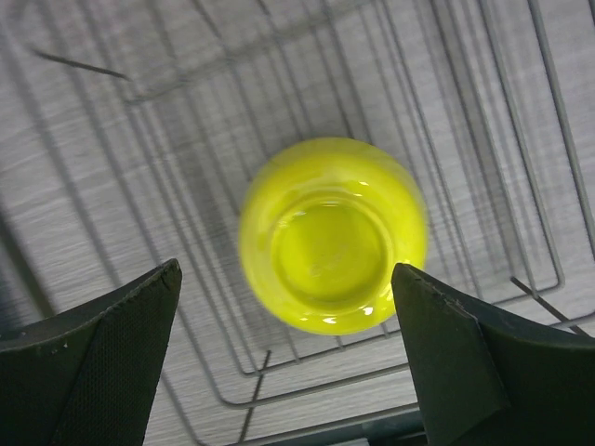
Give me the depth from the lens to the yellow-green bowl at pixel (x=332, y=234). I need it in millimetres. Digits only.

169

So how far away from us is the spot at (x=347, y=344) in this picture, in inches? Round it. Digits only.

10

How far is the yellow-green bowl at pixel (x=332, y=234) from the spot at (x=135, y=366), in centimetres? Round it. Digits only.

10

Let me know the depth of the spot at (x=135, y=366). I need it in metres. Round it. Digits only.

0.11

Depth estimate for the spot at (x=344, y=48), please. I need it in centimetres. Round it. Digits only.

22

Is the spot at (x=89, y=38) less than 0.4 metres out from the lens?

yep

